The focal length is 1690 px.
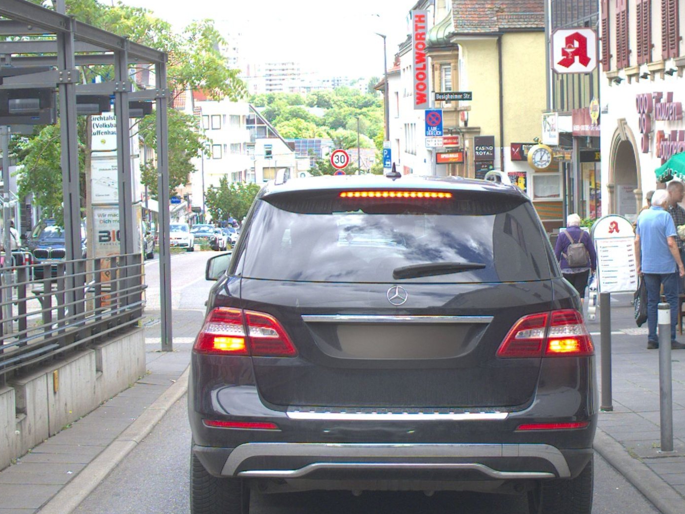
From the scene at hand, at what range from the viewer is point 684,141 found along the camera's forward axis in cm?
2348

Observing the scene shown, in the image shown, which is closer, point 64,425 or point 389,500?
point 389,500

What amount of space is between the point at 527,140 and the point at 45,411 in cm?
4696

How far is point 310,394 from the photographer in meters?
7.34

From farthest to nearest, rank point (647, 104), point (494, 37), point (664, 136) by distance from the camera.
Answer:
point (494, 37), point (647, 104), point (664, 136)

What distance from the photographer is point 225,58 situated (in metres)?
22.0

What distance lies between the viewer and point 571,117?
48.3 meters

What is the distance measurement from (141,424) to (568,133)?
3784 cm

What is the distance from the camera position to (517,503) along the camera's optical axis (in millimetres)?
8177

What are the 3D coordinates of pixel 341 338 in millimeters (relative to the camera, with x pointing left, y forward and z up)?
(3, 7384, -355)

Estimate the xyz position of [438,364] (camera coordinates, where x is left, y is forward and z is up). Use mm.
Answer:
(-423, 7451, -467)

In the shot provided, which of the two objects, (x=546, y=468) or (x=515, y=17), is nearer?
(x=546, y=468)

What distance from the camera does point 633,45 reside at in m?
28.7

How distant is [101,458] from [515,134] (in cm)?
4705

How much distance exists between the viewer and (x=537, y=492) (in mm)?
7626

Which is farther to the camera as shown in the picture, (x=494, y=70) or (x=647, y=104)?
(x=494, y=70)

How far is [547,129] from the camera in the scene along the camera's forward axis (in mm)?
56866

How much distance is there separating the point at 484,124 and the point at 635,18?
2904 cm

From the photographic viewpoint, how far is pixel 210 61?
72.7 feet

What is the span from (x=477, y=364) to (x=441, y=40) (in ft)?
204

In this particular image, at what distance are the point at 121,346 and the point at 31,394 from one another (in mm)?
3373

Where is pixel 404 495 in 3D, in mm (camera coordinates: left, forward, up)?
(-278, 7629, -1065)

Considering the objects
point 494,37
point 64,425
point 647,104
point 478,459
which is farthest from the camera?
point 494,37
